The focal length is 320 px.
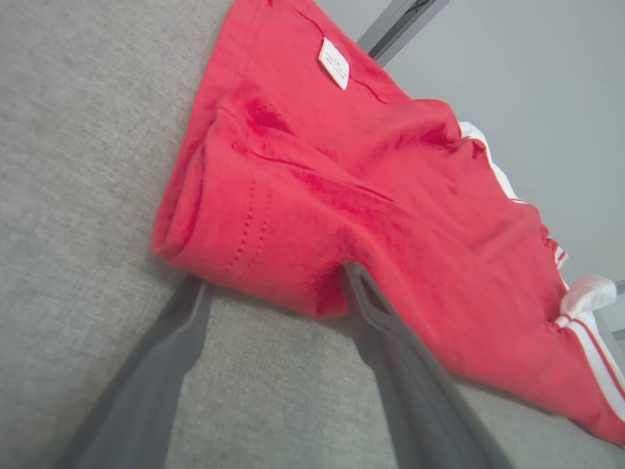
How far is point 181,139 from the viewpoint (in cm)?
10.8

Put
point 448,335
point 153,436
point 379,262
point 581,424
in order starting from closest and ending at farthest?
point 153,436 < point 379,262 < point 448,335 < point 581,424

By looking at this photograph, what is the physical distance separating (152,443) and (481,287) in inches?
5.80

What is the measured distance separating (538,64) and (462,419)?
75.3cm

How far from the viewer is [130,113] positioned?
10.0 centimetres

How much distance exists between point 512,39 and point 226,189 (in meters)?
0.704

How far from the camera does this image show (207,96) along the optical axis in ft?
0.394

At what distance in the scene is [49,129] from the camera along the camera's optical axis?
0.082 meters

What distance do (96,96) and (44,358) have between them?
7.8 centimetres

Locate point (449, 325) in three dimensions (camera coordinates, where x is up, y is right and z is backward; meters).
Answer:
(-0.037, 0.055, -0.136)

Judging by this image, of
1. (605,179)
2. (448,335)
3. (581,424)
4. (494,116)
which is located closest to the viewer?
(448,335)

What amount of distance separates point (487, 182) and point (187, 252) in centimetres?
29.8

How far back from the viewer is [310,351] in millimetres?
111

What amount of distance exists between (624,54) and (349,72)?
659 mm

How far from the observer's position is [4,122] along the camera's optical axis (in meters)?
0.075

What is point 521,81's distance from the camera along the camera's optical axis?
63.1 centimetres

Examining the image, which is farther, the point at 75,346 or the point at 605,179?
the point at 605,179

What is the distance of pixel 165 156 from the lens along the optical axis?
102 millimetres

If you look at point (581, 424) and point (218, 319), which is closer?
point (218, 319)

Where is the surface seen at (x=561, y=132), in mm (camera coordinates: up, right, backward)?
(215, 524, -703)

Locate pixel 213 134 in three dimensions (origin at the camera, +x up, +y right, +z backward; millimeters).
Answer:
(30, -30, -95)

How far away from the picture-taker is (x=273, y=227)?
9.1cm
